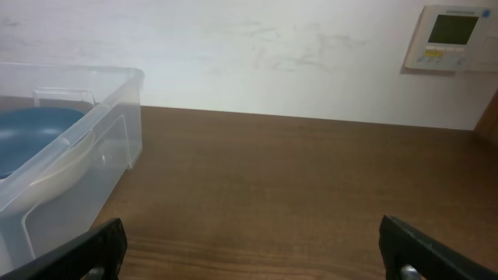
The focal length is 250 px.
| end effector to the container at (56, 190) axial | 10.9 centimetres |
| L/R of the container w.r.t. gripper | left |
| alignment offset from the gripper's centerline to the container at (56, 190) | left by 16.9 centimetres, down by 6.3 centimetres |
